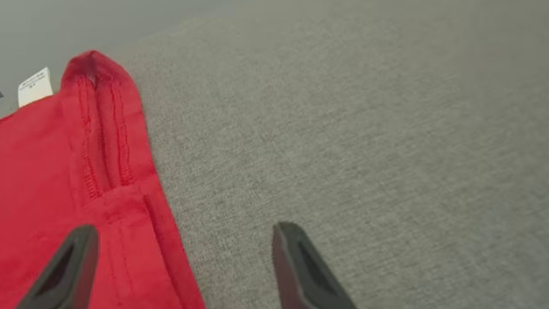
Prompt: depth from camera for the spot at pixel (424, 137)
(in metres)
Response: Depth: 0.191 metres.

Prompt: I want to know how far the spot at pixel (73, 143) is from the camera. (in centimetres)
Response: It's about 22.1 centimetres away.

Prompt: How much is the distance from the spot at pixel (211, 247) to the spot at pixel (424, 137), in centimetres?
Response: Roughly 9.7 centimetres in a straight line.

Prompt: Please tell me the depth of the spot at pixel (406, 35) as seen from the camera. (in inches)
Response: About 10.1 inches from the camera.

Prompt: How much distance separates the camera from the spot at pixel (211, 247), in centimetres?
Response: The depth is 15.9 centimetres.

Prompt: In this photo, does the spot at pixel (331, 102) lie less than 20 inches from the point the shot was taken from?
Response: yes

